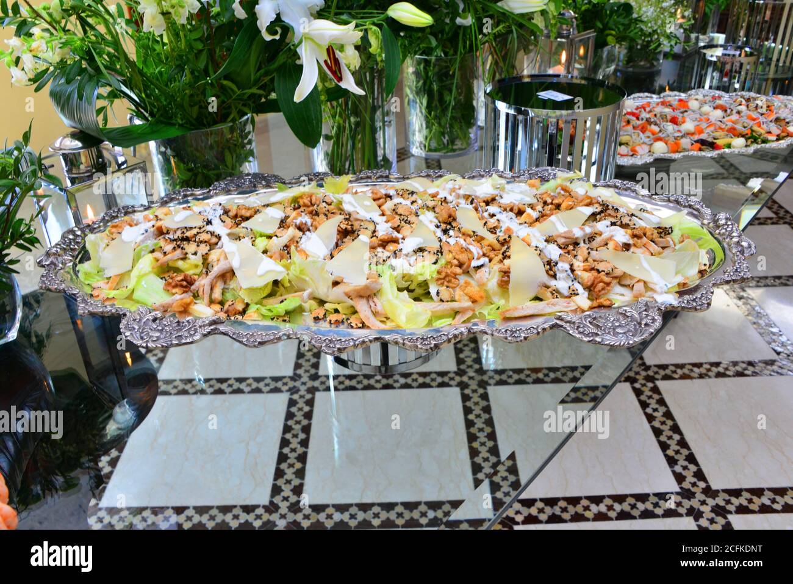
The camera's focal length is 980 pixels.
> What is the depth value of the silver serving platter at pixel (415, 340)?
about 1.07m
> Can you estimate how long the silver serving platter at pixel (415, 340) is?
about 0.80m
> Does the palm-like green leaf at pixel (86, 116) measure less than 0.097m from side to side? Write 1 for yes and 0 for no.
1
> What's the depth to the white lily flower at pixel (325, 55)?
about 1.21m
